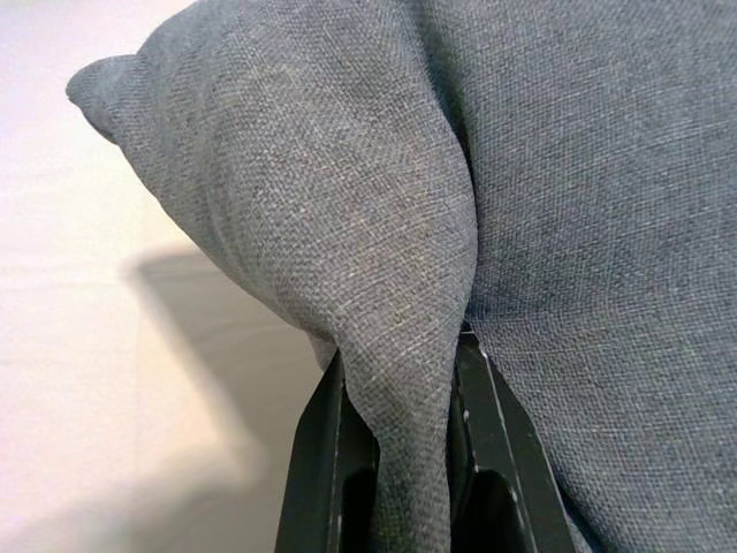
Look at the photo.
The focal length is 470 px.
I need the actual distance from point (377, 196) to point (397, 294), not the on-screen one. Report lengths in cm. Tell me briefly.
A straight line from point (377, 196) to point (397, 294) would be 1.7 centimetres long.
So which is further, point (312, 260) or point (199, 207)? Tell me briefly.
Of point (312, 260) and point (199, 207), the camera is farther from point (199, 207).
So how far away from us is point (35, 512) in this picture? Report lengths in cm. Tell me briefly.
Point (35, 512) sits 19.3 centimetres from the camera.
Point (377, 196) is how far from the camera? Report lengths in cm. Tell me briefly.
In this image, the depth of point (377, 196) is roughly 7.7 centimetres.
